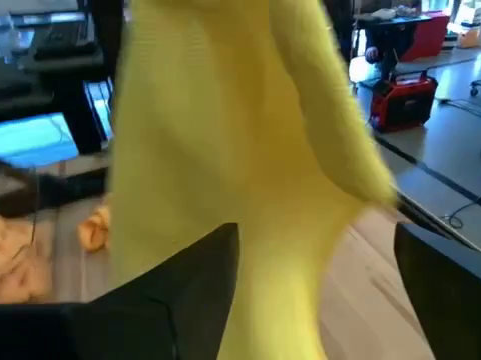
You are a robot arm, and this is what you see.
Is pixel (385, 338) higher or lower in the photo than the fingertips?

lower

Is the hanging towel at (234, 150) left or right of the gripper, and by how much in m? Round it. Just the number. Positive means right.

-0.03

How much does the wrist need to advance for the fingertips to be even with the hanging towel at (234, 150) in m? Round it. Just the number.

0.03

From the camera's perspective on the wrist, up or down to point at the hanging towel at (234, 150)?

up

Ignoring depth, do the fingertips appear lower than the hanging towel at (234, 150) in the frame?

yes

